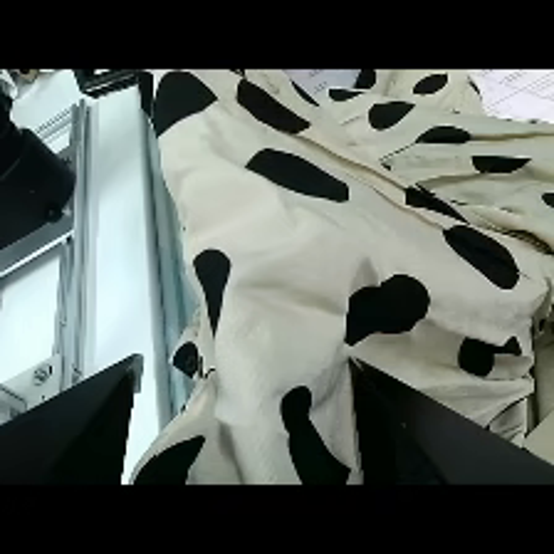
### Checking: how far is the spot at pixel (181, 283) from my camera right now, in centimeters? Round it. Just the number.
54

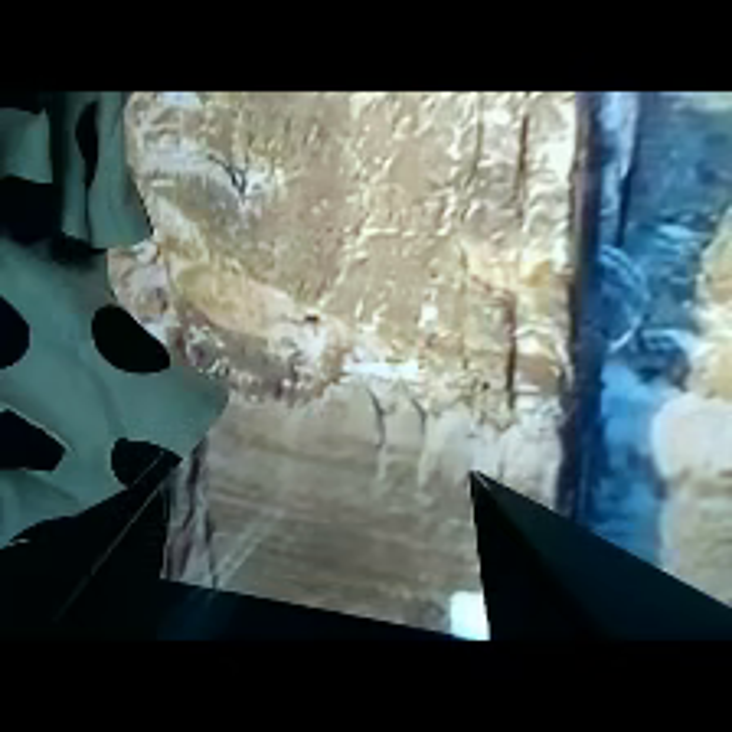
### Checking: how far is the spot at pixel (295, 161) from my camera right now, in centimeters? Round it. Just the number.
23

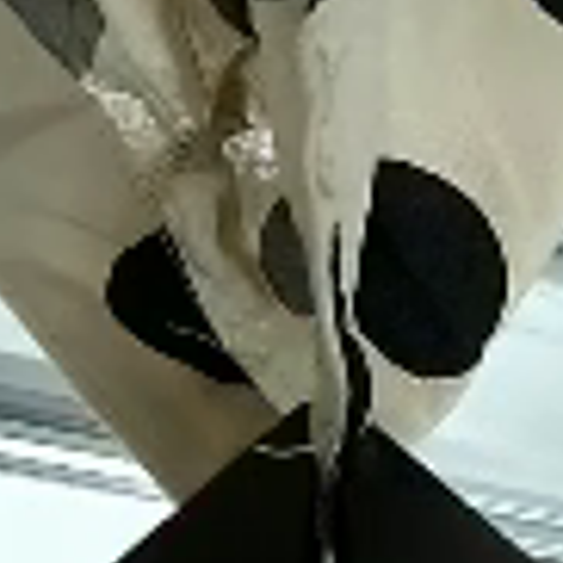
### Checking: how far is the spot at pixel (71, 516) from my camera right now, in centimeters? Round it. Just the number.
42

